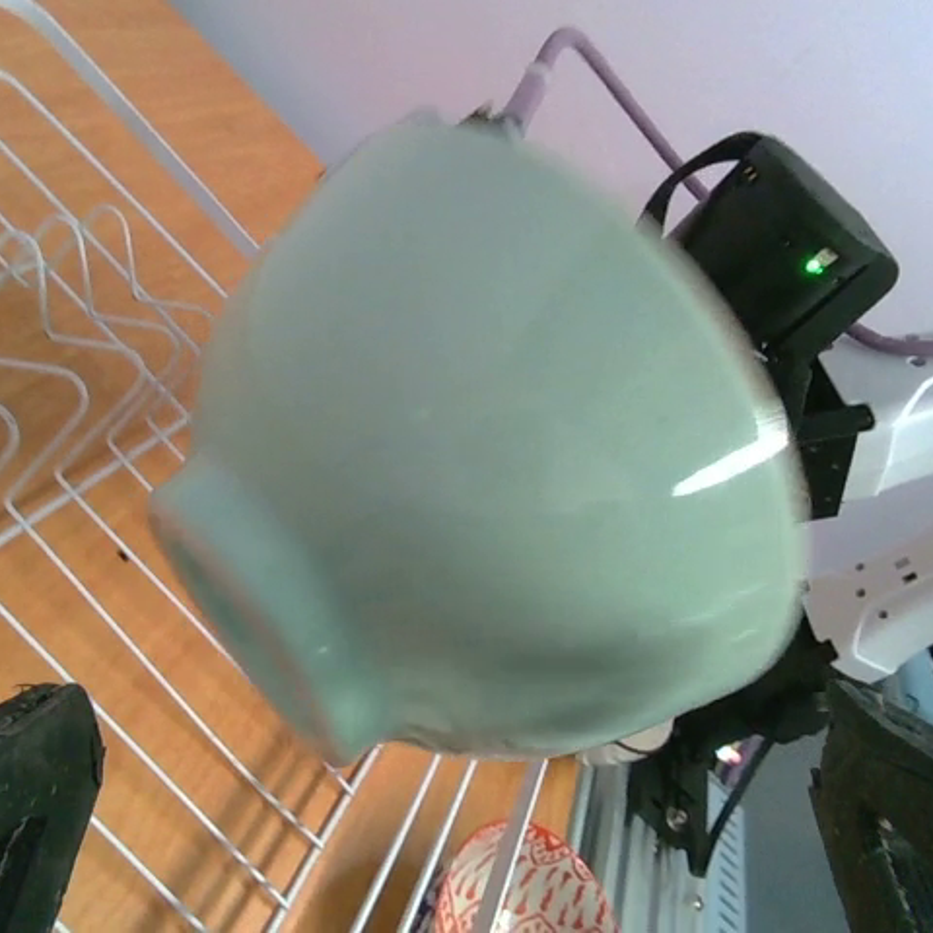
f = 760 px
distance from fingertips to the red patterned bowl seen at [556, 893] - 31.4 cm.
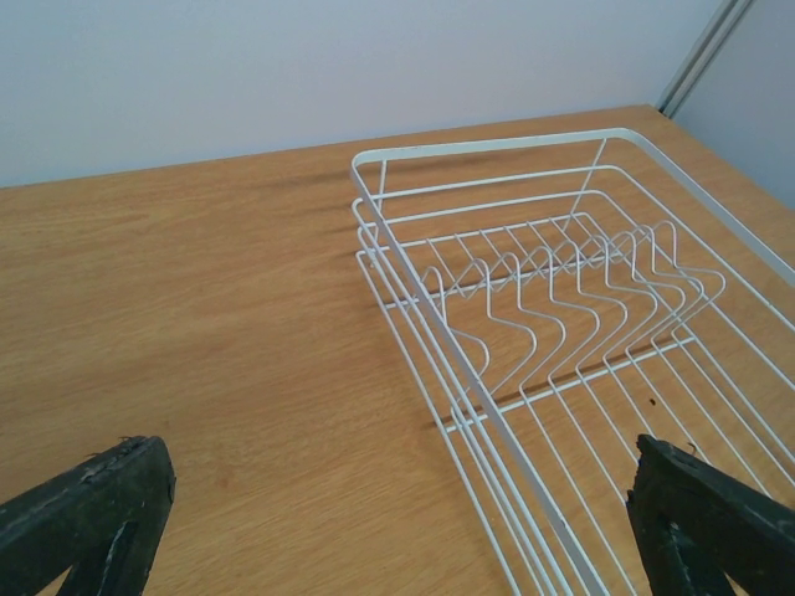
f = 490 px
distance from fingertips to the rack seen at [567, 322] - 39.1 cm.
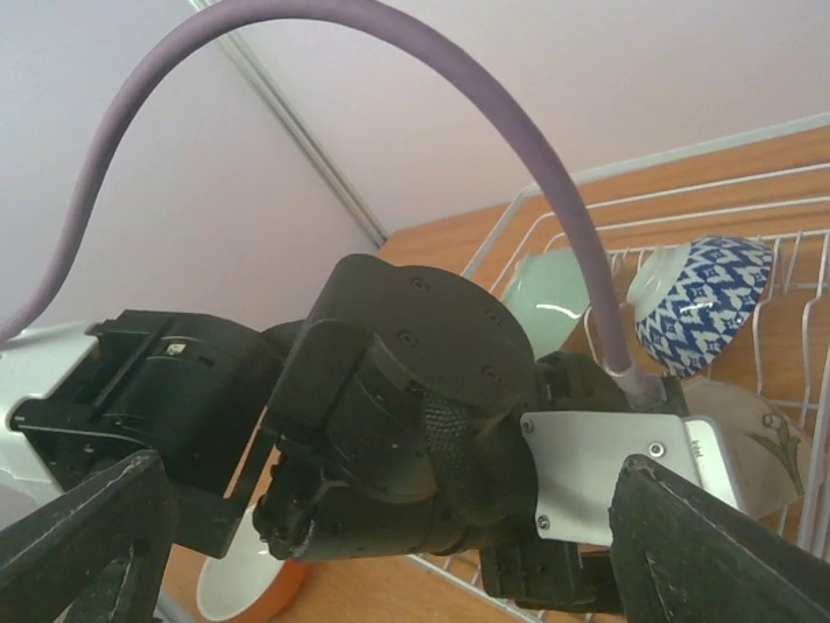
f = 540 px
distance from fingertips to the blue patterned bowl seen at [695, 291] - 32.7 cm.
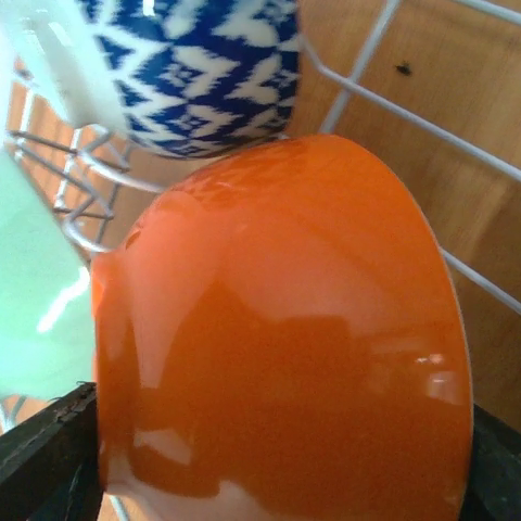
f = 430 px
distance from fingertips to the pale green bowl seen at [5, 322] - 9.8 cm.
